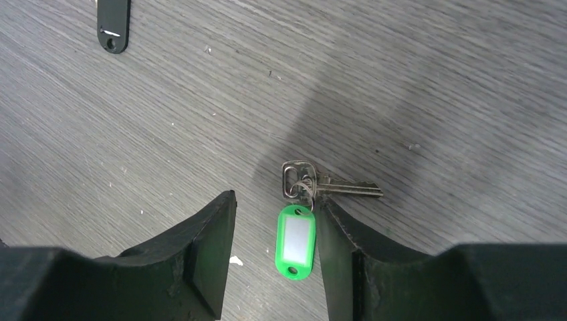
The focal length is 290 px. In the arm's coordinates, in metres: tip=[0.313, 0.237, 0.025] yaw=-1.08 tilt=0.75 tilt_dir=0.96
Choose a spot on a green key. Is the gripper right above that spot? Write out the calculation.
Green key: at (296, 220)
Going straight down, the gripper lands at: (283, 191)
Error right in the image ≈ 0.009 m
Error up in the image ≈ -0.014 m
Image right, in the arm's axes = (cos(yaw), sin(yaw)) = (cos(-1.08), sin(-1.08)) = (0.471, -0.882)
Image up, in the arm's axes = (-sin(yaw), cos(yaw)) = (0.882, 0.471)
Move = error right * image right + error up * image up = 0.009 * (0.471, -0.882) + (-0.014) * (0.882, 0.471) = (-0.008, -0.015) m
Goal = tip + move = (0.313, 0.237) + (-0.008, -0.015) = (0.305, 0.222) m
Length of the move = sqrt((-0.008)^2 + (-0.015)^2) = 0.017 m
Lined up (within 0.02 m)? 0.017 < 0.02, so yes
